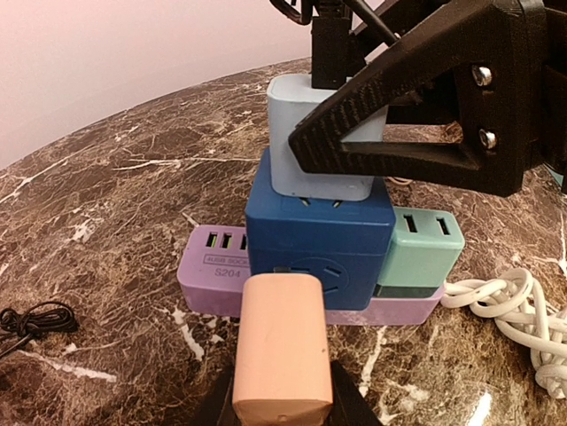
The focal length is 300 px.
<question>What distance separates the point at (371, 189) from the camera?</question>
<answer>The point at (371, 189) sits about 4.8 inches away.</answer>
<question>Find the distance between the point at (214, 107) and the camera.</question>
<answer>About 16.3 inches from the camera.</answer>
<question>So is the point at (385, 357) further from the camera than 9 inches, would you say?</question>
<answer>no</answer>
<question>Give me the depth of the point at (331, 91).</question>
<answer>3.8 inches.</answer>
<question>I want to know how far the point at (149, 80) is from the point at (320, 16).</question>
<answer>Just about 18.8 inches.</answer>
<question>Distance of the point at (320, 16) from the lens?</question>
<answer>I'd say 3.3 inches.</answer>
<question>Depth reading at the point at (149, 80)?</question>
<answer>Looks like 18.2 inches.</answer>
